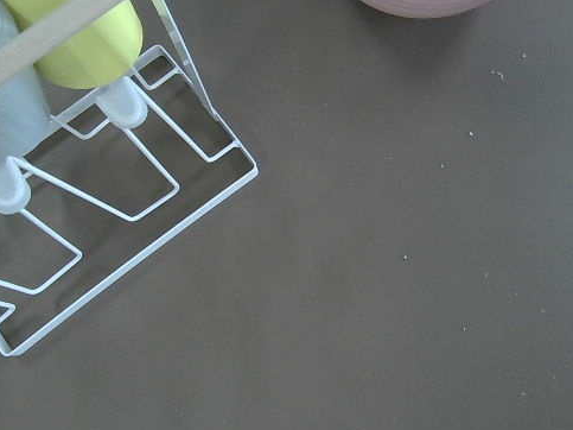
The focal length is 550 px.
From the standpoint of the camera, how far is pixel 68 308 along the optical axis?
402mm

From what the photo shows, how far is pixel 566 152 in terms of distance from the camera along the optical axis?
420 millimetres

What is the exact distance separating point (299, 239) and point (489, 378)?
0.168 metres

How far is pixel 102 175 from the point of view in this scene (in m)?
0.429

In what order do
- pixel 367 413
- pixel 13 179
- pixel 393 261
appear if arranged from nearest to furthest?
1. pixel 13 179
2. pixel 367 413
3. pixel 393 261

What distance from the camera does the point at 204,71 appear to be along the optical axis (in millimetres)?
447

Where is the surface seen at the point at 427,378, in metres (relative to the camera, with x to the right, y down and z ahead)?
(0.100, 0.116, 0.384)

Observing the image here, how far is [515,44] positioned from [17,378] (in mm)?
455

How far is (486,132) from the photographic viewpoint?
42.6 cm

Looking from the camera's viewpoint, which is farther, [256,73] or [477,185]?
[256,73]

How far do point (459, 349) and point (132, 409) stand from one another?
0.236m

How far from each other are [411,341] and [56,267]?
0.266 metres

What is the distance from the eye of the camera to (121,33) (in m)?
0.336

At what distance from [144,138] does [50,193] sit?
0.082 meters

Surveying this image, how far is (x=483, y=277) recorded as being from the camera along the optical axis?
400mm

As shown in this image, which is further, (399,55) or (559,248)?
(399,55)

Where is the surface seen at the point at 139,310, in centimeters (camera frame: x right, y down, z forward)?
(-10.7, 7.0, 40.3)

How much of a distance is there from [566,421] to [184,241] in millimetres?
301

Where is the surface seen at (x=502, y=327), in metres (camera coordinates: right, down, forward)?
(0.155, 0.081, 0.390)

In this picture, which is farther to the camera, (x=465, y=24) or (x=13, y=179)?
(x=465, y=24)

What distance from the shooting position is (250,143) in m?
0.431

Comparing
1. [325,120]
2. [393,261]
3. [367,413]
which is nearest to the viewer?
[367,413]

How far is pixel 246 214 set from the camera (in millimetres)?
417
